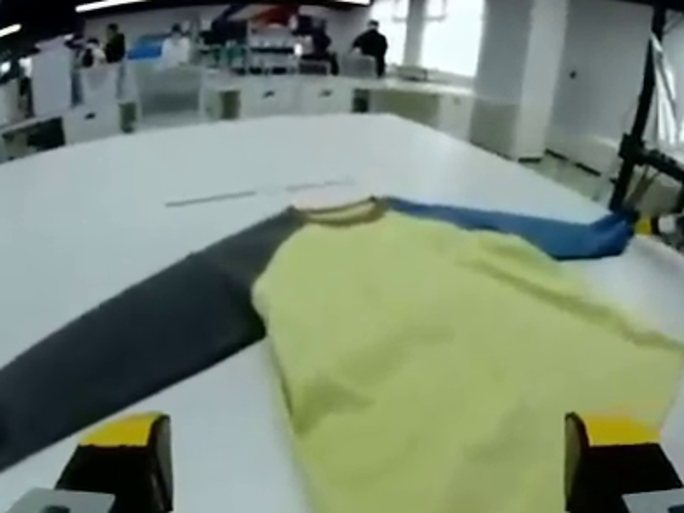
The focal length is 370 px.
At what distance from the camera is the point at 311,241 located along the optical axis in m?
0.388

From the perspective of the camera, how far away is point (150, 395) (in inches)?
8.32

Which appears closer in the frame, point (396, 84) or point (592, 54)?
point (396, 84)

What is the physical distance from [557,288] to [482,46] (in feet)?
14.657

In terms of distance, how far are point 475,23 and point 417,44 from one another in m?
1.202

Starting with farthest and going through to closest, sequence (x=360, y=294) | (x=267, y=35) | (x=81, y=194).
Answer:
(x=267, y=35), (x=81, y=194), (x=360, y=294)

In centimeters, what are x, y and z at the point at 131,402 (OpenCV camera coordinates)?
(-14.1, 9.5, 20.4)

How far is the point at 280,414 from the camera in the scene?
21.1 cm

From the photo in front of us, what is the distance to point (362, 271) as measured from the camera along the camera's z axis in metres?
0.343

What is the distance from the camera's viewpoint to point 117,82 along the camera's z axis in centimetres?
177.5

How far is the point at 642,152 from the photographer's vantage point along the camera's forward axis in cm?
58.9

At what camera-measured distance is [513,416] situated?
8.13 inches

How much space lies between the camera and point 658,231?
1.283ft

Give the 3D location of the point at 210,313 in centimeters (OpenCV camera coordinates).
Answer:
(-10.9, 4.6, 29.1)

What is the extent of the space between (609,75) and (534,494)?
4.831 m

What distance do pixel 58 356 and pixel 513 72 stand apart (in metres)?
4.402

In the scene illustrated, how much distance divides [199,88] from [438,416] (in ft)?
7.585

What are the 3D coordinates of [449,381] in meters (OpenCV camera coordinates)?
(0.073, 0.085, 0.236)

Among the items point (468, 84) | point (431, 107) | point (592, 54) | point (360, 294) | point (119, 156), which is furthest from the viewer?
point (468, 84)

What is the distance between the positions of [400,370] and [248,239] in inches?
9.04

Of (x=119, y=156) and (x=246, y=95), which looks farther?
(x=246, y=95)

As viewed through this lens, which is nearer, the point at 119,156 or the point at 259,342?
the point at 259,342

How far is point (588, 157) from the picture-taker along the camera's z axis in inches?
147.02
